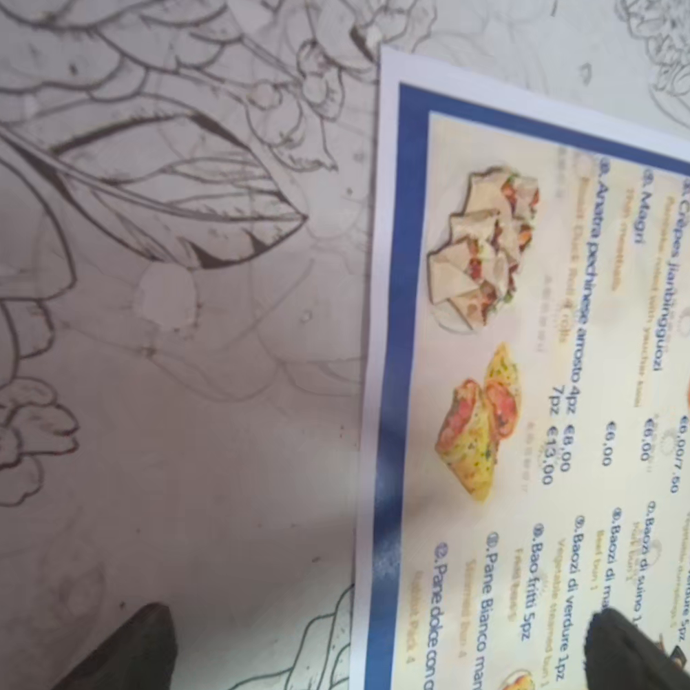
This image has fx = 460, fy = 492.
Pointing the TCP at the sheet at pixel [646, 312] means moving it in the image up.
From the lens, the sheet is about 0.148 metres away.
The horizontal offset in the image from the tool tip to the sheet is 0.084 metres to the right.
